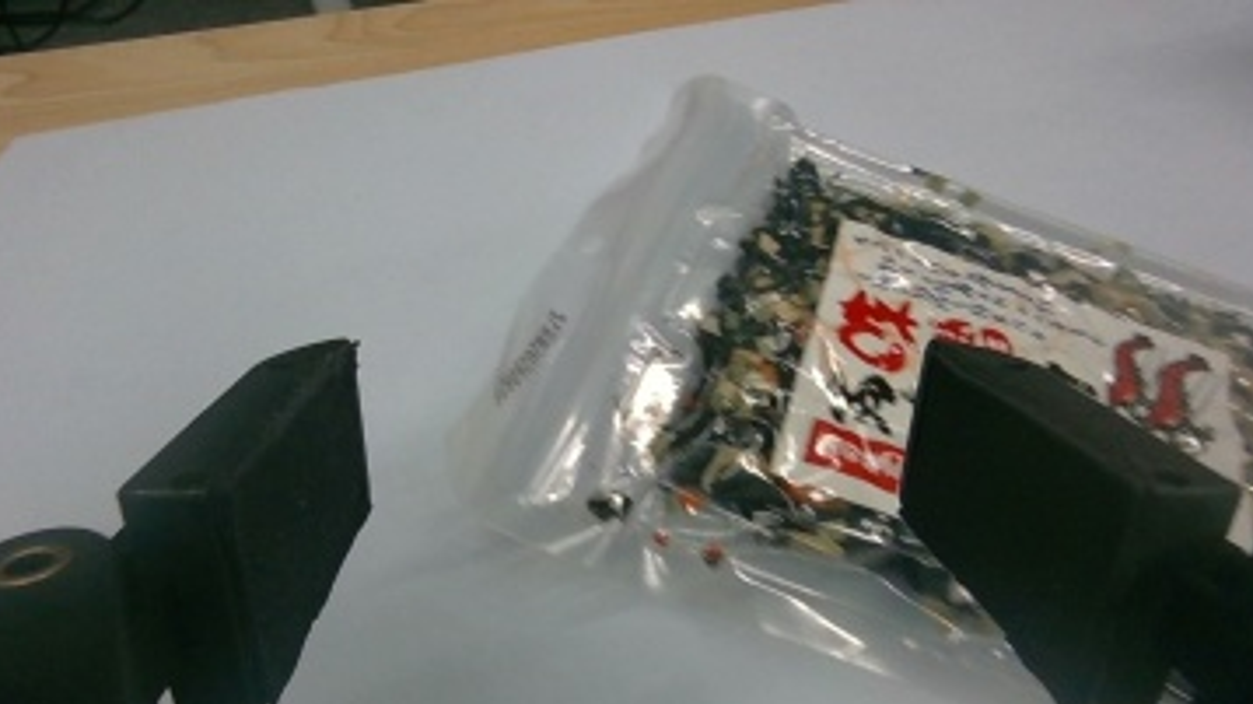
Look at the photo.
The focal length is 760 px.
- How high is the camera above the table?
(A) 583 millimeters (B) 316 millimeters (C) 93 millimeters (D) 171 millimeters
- (D) 171 millimeters
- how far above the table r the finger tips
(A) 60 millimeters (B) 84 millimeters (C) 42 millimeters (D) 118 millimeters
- (B) 84 millimeters
